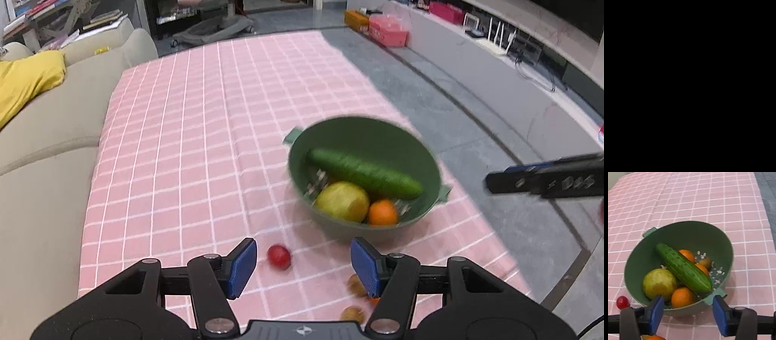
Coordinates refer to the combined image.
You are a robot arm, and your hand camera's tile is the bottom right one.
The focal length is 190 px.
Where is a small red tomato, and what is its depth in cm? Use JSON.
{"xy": [622, 302], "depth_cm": 35.9}
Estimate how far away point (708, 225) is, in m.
0.359
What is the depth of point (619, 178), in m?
0.978
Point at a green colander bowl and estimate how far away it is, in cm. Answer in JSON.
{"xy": [641, 261], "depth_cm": 37.1}
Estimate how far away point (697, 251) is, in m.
0.409
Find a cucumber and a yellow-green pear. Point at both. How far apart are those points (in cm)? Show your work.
Cucumber: at (684, 270), depth ≈ 31.3 cm
Yellow-green pear: at (660, 282), depth ≈ 32.3 cm
Offset across the image ≈ 4.8 cm
Depth offset = 32.3 - 31.3 = 1.0 cm
Straight-line distance = √(offset across the image² + depth offset²) = √(4.8² + 1.0²) = 4.9 cm
